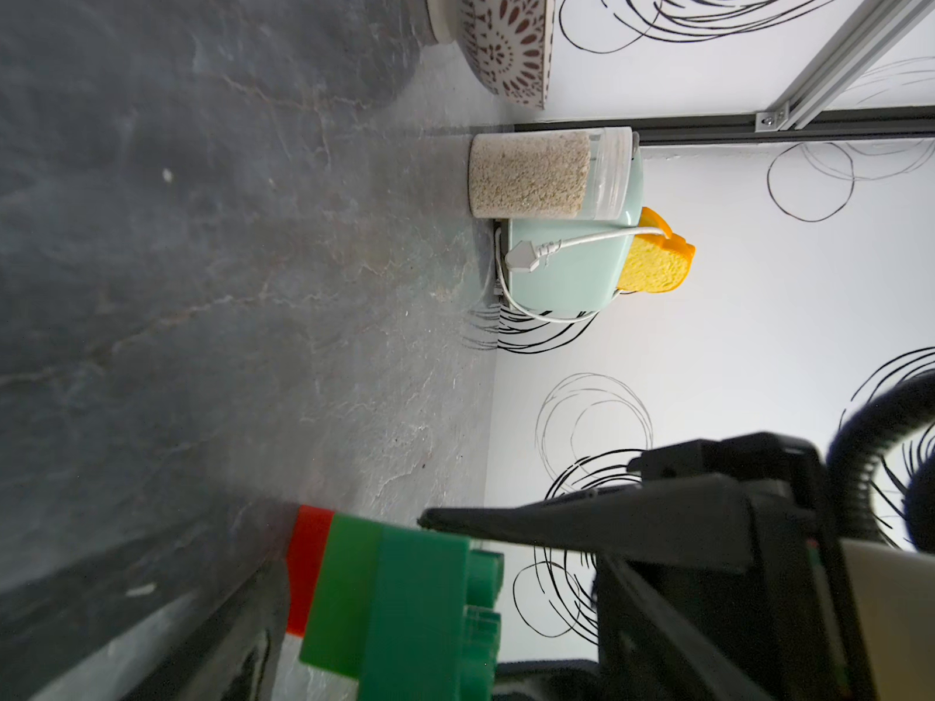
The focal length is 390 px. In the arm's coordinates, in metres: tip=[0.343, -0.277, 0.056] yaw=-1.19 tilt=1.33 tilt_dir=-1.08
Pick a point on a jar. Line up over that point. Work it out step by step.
Jar: at (537, 173)
Spot straight below the gripper: (363, 559)
Offset right in the image ≈ 0.275 m
Offset up in the image ≈ 0.097 m
Image right, in the arm's axes = (cos(yaw), sin(yaw)) = (cos(-1.19), sin(-1.19)) = (0.372, -0.928)
Image up, in the arm's axes = (-sin(yaw), cos(yaw)) = (0.928, 0.372)
Move = offset right · image right + offset up · image up = 0.275 · (0.372, -0.928) + 0.097 · (0.928, 0.372) = (0.192, -0.219) m
Target = tip + move = (0.343, -0.277) + (0.192, -0.219) = (0.535, -0.496) m
Distance to move = √(0.192² + (-0.219)²) = 0.291 m
Lined up to begin with (within 0.02 m)? 0.291 ≥ 0.02, so no
